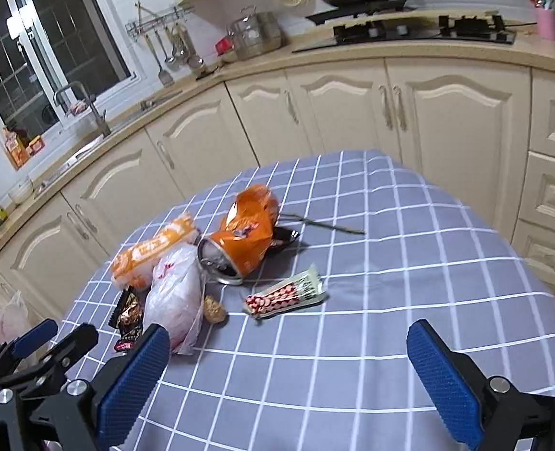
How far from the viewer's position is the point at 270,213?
0.27m

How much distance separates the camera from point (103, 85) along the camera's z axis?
1.43 meters

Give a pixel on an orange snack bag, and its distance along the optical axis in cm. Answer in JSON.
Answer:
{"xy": [246, 238], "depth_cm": 25.9}

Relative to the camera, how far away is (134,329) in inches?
10.58

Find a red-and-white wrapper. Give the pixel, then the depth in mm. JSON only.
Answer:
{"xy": [284, 298], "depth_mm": 237}

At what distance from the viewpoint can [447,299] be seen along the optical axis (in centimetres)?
19.0

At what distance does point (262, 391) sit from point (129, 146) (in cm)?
115.7

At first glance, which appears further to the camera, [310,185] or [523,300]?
[310,185]

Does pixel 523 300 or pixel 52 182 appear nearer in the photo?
pixel 523 300

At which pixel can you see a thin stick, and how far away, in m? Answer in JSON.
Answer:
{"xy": [330, 226], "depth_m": 0.299}

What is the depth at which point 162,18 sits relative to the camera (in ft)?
4.69

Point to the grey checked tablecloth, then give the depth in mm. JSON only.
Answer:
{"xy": [335, 377], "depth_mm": 180}

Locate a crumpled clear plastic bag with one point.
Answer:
(176, 296)

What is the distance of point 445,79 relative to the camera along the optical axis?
606mm

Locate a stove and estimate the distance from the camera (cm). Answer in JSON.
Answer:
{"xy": [407, 31], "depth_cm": 68.6}

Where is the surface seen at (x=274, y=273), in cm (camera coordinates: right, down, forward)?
(-0.3, 4.5, 27.7)

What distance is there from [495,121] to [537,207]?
0.28 m

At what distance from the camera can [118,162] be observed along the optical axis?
1059mm

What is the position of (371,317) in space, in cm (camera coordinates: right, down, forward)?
(7.0, 6.8, 20.5)

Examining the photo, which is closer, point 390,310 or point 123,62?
point 390,310

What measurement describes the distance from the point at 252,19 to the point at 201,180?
3.002 ft

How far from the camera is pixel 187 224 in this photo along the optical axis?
34.6 centimetres

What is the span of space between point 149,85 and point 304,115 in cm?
110.9
